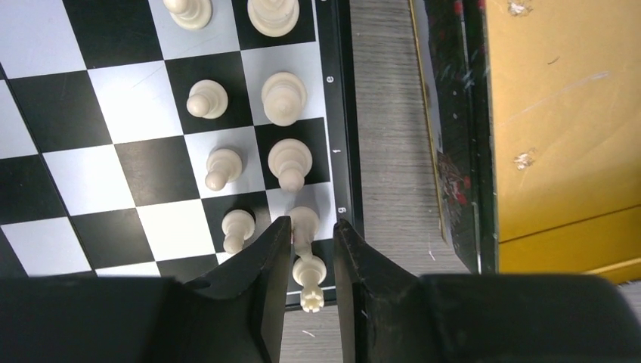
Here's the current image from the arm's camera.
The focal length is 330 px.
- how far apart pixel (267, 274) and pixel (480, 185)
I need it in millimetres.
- Straight line: 95 mm.
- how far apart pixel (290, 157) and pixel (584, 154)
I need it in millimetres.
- Straight line: 163 mm.
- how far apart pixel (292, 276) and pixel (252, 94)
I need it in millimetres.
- Straight line: 97 mm.
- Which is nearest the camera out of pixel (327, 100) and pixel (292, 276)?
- Looks like pixel (327, 100).
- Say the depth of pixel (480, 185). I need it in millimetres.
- The camera is 132 mm from pixel (480, 185).
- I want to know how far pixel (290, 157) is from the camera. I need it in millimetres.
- It's 145 mm away.
